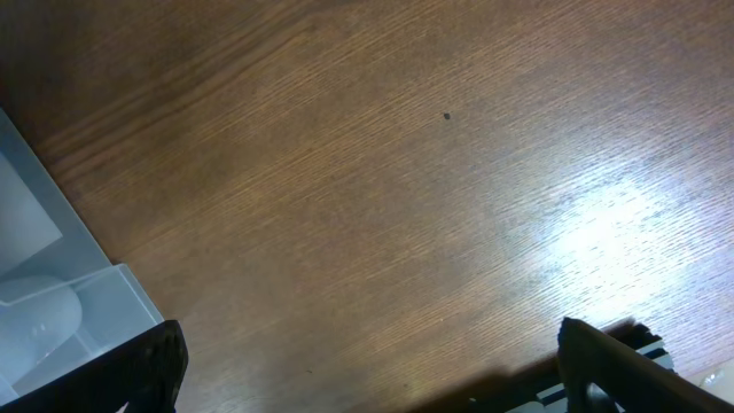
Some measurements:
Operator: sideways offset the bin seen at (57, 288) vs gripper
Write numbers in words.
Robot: left by ten inches
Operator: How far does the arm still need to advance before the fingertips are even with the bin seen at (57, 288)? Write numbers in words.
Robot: seven inches
